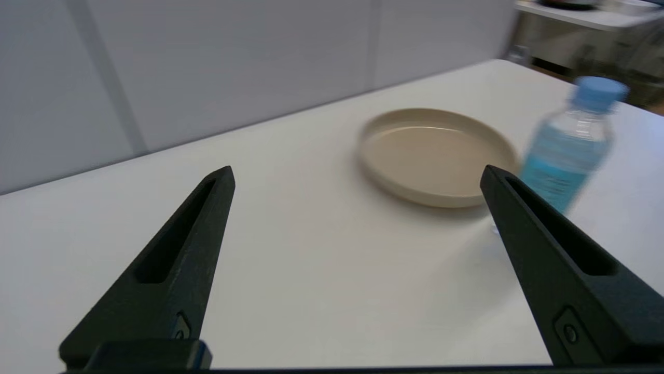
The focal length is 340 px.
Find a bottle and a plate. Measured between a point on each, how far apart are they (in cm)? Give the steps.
Bottle: at (568, 146), depth ≈ 28.2 cm
Plate: at (436, 156), depth ≈ 48.1 cm
Gap in the image plane ≈ 5.6 cm
Depth gap = 48.1 - 28.2 = 19.9 cm
Straight-line distance = sqrt(gap in the image plane^2 + depth gap^2) = sqrt(5.6^2 + 19.9^2) = 20.7 cm
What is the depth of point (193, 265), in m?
0.083
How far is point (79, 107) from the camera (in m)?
0.408
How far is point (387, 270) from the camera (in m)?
0.338
